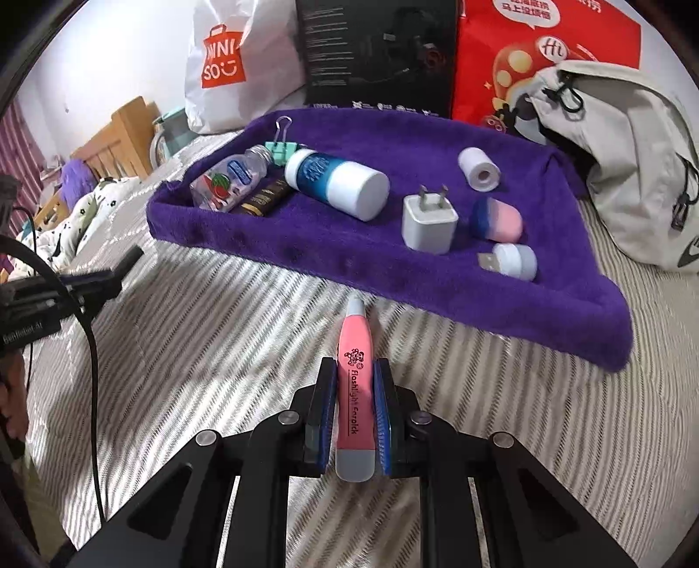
- point <274, 254> camera distance: 5.9 in
- point <315, 452> distance from viewpoint: 2.5 in
- point <149, 450> or point <405, 425> farther away: Point <149, 450>
- depth at point <371, 407>: 4.1 in
